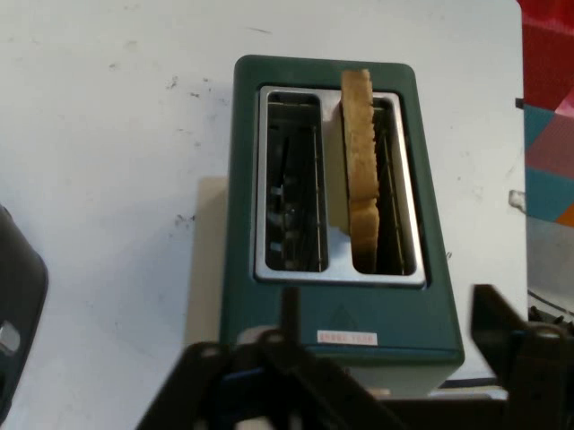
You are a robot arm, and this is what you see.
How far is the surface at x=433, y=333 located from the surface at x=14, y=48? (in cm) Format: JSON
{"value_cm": 51.0}
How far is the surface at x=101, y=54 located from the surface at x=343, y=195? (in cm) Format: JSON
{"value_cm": 37.4}
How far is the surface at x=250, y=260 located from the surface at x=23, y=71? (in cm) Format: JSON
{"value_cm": 39.3}
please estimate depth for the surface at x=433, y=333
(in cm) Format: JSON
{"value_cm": 27.2}
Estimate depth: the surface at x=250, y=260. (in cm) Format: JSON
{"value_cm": 28.6}
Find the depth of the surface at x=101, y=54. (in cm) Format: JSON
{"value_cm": 56.7}
